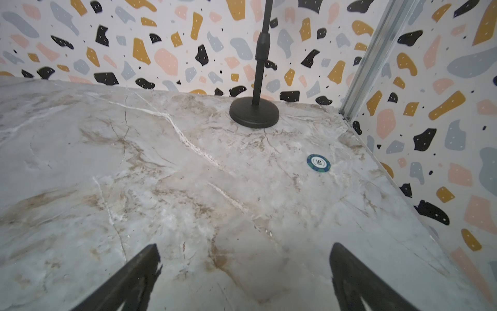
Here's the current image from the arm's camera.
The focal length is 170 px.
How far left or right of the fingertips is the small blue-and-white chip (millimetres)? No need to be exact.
right by 134
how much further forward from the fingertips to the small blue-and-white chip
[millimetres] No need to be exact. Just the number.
207
